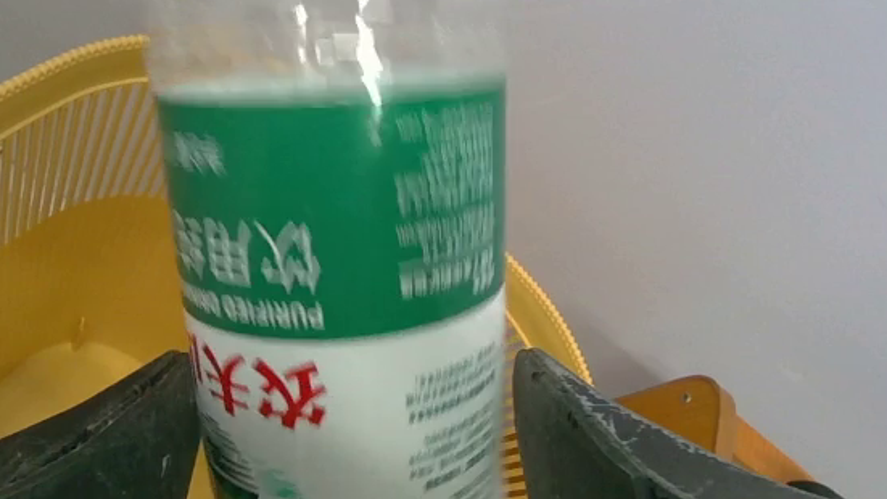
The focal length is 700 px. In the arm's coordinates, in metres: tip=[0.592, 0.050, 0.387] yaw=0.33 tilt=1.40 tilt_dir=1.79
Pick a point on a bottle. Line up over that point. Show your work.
Bottle: at (324, 57)
Where the gripper would land: (358, 362)
Offset right in the picture ≈ -0.038 m
Offset up in the picture ≈ 0.022 m
Picture right, in the arm's axes = (cos(yaw), sin(yaw)) = (cos(0.33), sin(0.33)) = (0.946, 0.324)
Picture up, in the arm's axes = (-sin(yaw), cos(yaw)) = (-0.324, 0.946)
Move = offset right × picture right + offset up × picture up = -0.038 × (0.946, 0.324) + 0.022 × (-0.324, 0.946) = (-0.043, 0.008) m
Goal = tip + move = (0.592, 0.050) + (-0.043, 0.008) = (0.549, 0.058) m
Distance to move = √((-0.043)² + 0.008²) = 0.044 m
Lined up already (within 0.02 m)? 0.044 ≥ 0.02, so no
